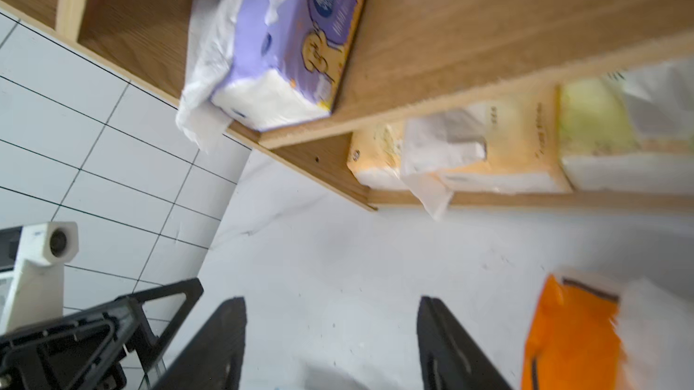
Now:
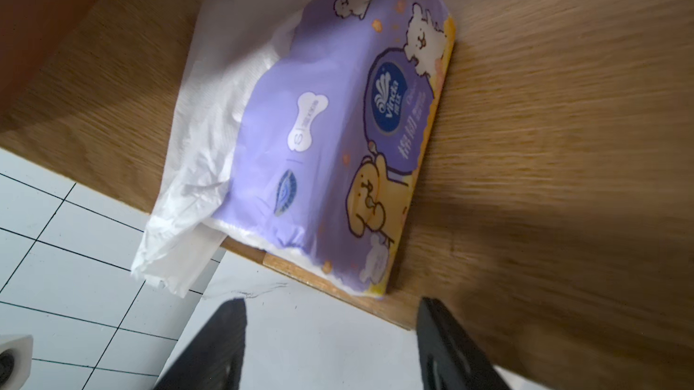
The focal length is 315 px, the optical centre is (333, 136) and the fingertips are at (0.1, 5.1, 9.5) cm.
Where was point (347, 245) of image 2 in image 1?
[304, 74]
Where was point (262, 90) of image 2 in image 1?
[247, 0]
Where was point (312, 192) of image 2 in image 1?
[280, 39]
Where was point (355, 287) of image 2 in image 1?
[311, 100]
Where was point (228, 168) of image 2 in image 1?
[230, 50]
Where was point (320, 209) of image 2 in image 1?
[285, 48]
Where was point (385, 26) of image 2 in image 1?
out of view
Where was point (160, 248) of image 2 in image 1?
[194, 99]
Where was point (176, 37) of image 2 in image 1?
out of view
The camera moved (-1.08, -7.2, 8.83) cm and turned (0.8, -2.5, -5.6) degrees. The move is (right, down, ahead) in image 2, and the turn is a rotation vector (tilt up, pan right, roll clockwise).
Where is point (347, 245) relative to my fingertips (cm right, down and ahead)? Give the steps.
Match in image 1: (304, 74)
Lens distortion: small, but non-square pixels can throw off triangulation
Estimated depth ~ 11.0 cm
Right of the camera ~ 0.5 cm
Down from the camera ~ 3.5 cm
Offset = (right, down, depth) - fingertips = (0.5, 3.5, 11.0) - (0.1, 5.1, 9.5) = (0.4, -1.6, 1.5) cm
If I closed now, would that point be between the fingertips? no
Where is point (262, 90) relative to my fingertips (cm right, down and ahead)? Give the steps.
Match in image 1: (247, 0)
Lens distortion: small, but non-square pixels can throw off triangulation
Estimated depth ~ 13.6 cm
Right of the camera ~ -3.1 cm
Down from the camera ~ -1.8 cm
Offset = (right, down, depth) - fingertips = (-3.1, -1.8, 13.6) - (0.1, 5.1, 9.5) = (-3.2, -6.9, 4.1) cm
If I closed now, would that point be between the fingertips? no
